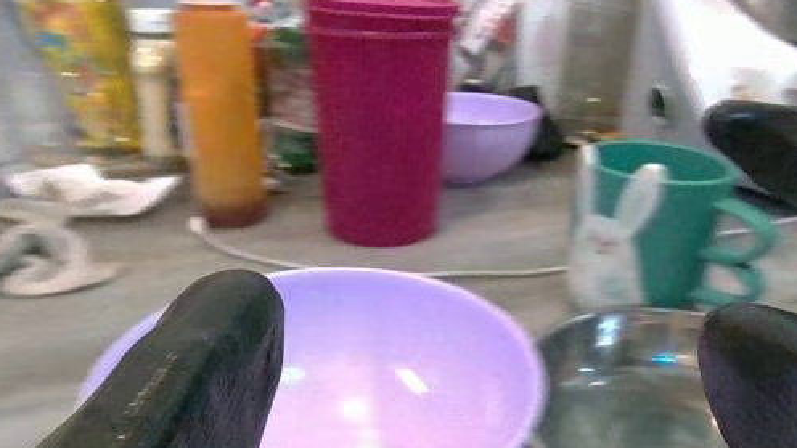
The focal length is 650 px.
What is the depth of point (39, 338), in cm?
34.1
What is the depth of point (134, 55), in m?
0.56
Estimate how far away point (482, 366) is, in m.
0.25
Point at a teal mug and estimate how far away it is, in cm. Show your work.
Position in the image: (651, 199)
Opposite edges: (572, 225), (773, 225)
Size in the image = 773 − 572 = 201 px
Actual size ≈ 9.7 cm
Depth = focal length × actual size ÷ size in the image = 650 × 9.7 ÷ 201 = 31.4 cm
